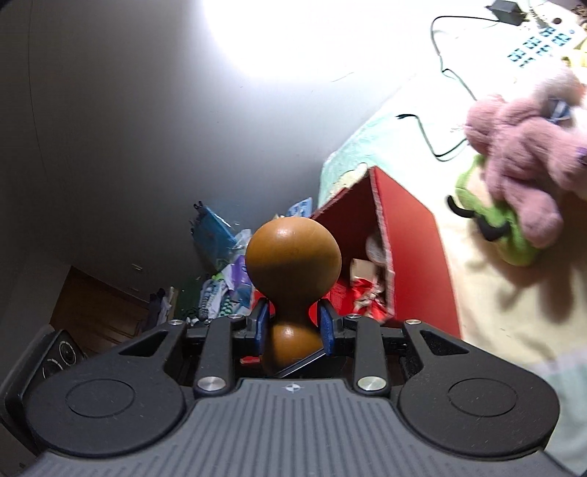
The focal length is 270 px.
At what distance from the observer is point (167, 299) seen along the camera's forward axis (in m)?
1.29

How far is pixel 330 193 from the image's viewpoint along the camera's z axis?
0.67m

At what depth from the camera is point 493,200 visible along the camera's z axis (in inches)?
8.20

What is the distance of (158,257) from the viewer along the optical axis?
1.47 m

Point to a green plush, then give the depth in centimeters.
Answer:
[492, 223], 20.4 centimeters

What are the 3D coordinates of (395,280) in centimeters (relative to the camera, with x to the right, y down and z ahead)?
(8.3, 3.6, 21.5)

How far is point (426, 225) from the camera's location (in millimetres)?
314

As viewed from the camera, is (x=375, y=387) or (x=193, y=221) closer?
(x=375, y=387)

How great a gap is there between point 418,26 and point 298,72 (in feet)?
1.03

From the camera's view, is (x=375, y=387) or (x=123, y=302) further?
(x=123, y=302)

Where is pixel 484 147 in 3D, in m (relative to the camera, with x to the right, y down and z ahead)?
(0.180, -0.084, 0.204)

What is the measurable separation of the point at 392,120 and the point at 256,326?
0.59 metres

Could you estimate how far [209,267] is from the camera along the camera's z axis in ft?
4.70

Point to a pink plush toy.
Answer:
[524,146]

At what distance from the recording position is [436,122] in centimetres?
41.9

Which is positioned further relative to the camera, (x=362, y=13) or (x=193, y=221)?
(x=193, y=221)

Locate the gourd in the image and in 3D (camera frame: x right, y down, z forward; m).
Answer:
[293,253], at (-0.001, 0.008, 0.130)

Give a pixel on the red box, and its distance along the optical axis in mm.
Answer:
(411, 234), 274 mm

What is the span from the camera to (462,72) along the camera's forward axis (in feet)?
1.26

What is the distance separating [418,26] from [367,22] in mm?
119

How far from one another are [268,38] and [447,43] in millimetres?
419
